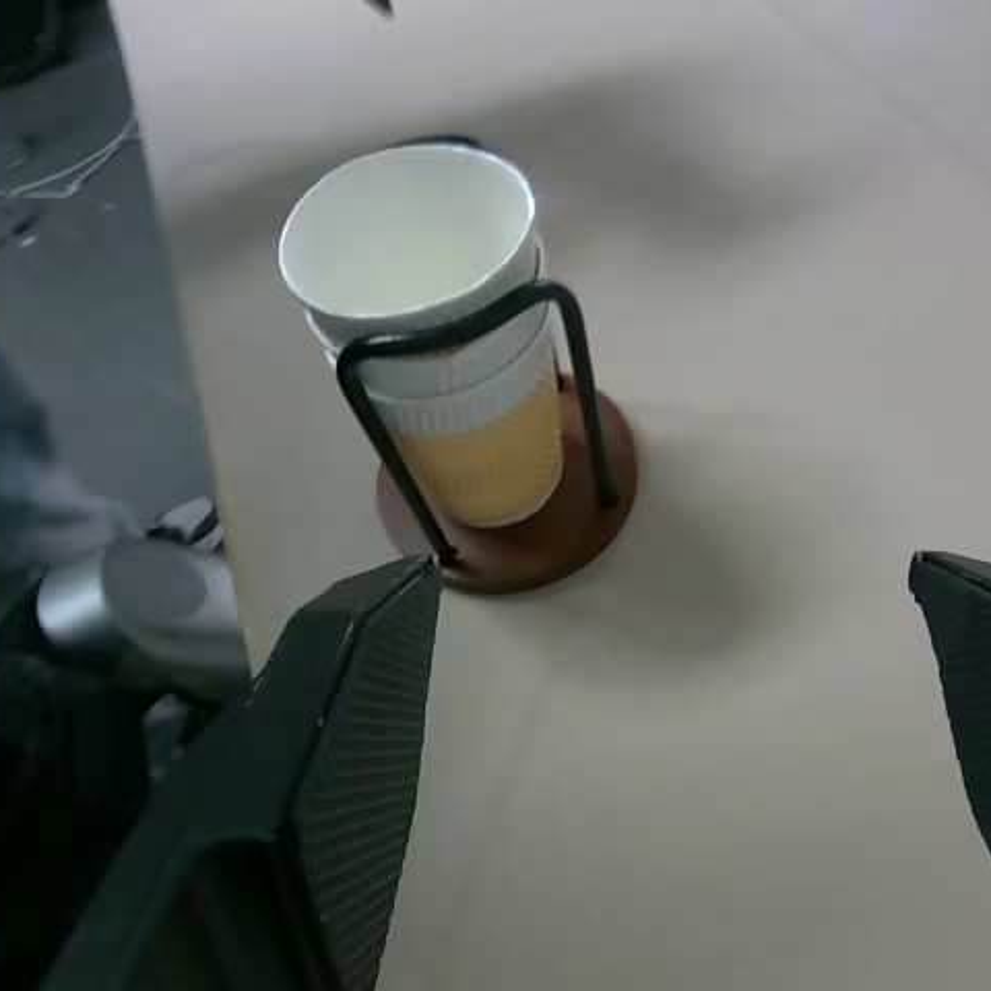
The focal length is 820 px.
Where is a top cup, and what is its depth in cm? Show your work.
Location: (416, 236)
Endpoints: (282, 266), (532, 212)
Span in pixels = sqrt((532 - 282)**2 + (266 - 212)**2) = 256 px
Real span ~ 6.7 cm
Depth = focal length * real span / span in pixels = 820 * 6.7 / 256 = 21.5 cm
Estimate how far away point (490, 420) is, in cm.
24.3
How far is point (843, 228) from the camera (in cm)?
39.5
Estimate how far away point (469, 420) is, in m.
0.24
